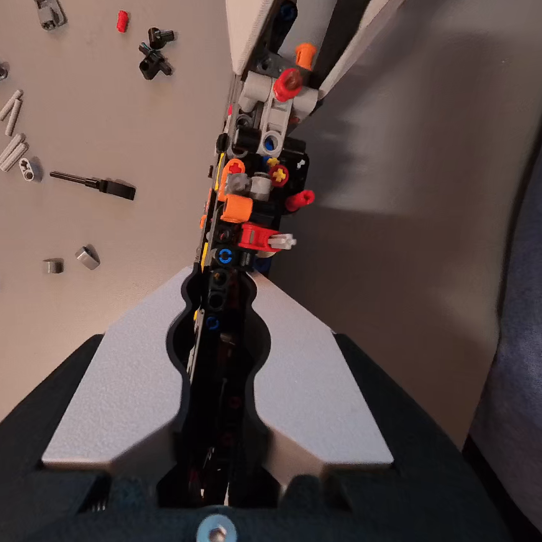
[request] Is the camera more than 4.3 cm away from the spot at x=173, y=454?
[reply] yes
[request] Would you say the spot at x=66, y=364 sits under 4 cm away from the camera?
[reply] no
[request] How far away does the spot at x=42, y=226 sit from the point where this was shot (cm)? Answer in a sentence.
[reply] That's 21.5 cm.
[request] Camera distance of the spot at x=3, y=192 (cm)? Tell me briefly.
[reply] 21.4 cm from the camera.
[request] hey which is further back, the spot at x=318, y=157 or the spot at x=306, y=393
Answer in a sentence.
[reply] The more distant is the spot at x=318, y=157.
